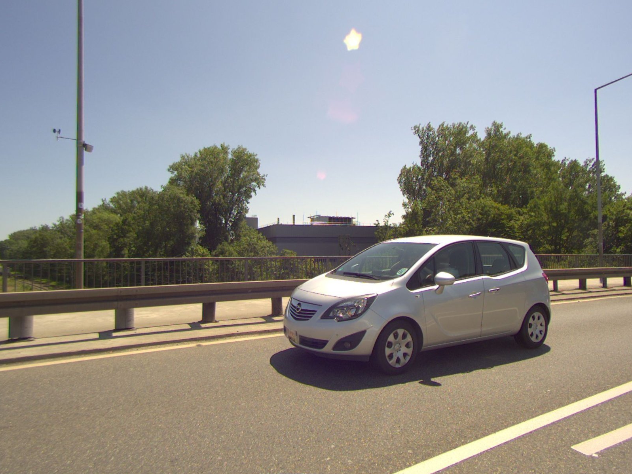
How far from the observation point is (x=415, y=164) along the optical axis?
77.8 meters

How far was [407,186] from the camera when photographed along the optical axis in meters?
77.1

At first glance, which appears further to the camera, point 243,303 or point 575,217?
point 575,217

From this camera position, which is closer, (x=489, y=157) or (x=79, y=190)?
(x=79, y=190)

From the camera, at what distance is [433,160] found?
73379 millimetres

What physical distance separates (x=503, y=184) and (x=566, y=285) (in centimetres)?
6319

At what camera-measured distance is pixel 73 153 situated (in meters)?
8.14

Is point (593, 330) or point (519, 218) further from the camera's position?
point (519, 218)

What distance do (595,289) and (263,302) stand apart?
9.99 meters

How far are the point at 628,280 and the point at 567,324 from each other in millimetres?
9537

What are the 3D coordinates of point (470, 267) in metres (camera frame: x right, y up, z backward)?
(2.18, -0.42, -5.62)

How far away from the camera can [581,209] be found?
1909 inches

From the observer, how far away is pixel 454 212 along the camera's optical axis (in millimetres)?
46921

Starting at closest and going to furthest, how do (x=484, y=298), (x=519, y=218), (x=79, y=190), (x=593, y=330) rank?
1. (x=484, y=298)
2. (x=593, y=330)
3. (x=79, y=190)
4. (x=519, y=218)

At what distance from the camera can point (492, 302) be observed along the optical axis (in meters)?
5.28

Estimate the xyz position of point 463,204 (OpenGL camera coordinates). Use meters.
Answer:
(20.75, 4.33, -55.94)

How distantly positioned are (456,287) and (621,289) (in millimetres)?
10657

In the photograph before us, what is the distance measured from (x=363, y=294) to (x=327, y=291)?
57 cm

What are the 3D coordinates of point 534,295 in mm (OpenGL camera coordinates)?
(3206, -823, -5857)

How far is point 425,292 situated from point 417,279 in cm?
17

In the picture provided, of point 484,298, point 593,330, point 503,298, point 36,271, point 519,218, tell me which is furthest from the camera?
point 519,218

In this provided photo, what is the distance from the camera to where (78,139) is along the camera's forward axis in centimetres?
817

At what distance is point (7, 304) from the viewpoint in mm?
4883
